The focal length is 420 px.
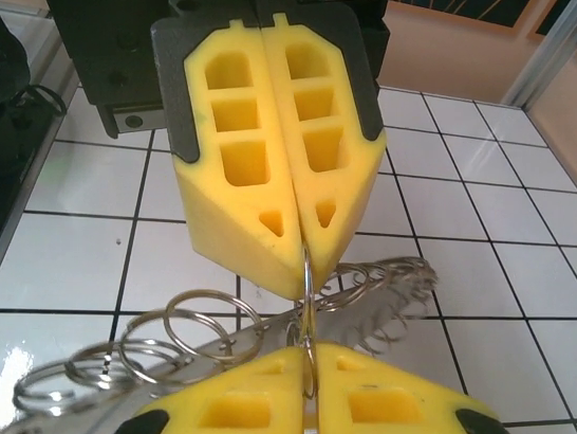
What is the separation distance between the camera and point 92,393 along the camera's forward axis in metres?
0.305

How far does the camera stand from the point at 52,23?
1.925ft

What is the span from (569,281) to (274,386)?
20.64 inches

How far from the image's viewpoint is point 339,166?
4.11 inches

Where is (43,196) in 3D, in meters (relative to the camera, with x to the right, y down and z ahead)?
(-0.234, -0.020, 0.404)

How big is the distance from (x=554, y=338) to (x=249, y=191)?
17.80 inches

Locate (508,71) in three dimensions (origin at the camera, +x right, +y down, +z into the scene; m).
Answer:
(0.397, -0.261, 0.731)

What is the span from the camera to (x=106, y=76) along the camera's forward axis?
0.423 ft

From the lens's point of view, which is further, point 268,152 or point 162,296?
point 162,296

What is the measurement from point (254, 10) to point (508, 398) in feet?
1.298

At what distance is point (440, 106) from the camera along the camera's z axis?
66.8 cm

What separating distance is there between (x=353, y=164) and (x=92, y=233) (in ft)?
1.161

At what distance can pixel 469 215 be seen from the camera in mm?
512

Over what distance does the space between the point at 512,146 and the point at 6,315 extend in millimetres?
672

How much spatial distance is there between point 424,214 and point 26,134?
1.465 ft

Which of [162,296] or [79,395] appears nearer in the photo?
[79,395]

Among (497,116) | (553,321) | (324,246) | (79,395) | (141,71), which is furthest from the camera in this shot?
(497,116)

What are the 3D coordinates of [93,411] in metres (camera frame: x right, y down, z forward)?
(-0.138, 0.137, 0.298)

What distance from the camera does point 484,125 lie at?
65.8 cm

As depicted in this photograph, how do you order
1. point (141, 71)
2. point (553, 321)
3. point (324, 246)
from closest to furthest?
point (324, 246) < point (141, 71) < point (553, 321)

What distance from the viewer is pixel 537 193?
0.573 meters

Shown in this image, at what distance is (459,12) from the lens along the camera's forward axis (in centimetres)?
64.3

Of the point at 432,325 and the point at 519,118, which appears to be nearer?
the point at 432,325
